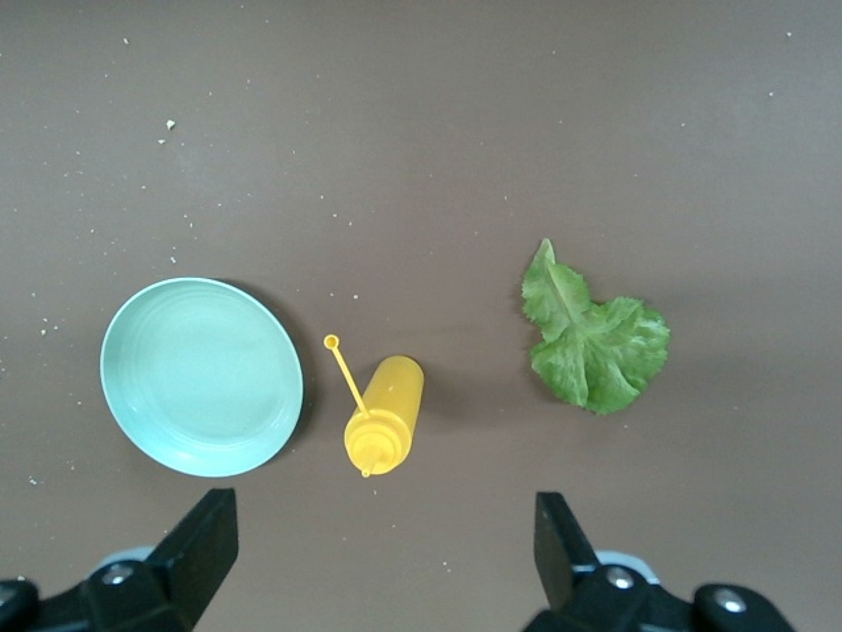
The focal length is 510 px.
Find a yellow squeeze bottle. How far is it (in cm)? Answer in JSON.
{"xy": [384, 415], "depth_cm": 35.5}
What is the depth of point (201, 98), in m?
0.451
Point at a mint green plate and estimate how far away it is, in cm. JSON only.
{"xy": [201, 377], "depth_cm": 50.1}
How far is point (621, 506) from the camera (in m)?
0.506
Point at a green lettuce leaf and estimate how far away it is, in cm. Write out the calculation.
Pixel: (595, 342)
Opposite edges: (521, 297), (649, 382)
Size in the image = √((649 - 521)² + (382 - 297)²) = 154 px
True size ≈ 14.5 cm
Distance = focal length · true size / size in the image = 510 · 14.5 / 154 = 48.0 cm
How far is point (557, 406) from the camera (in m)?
0.489
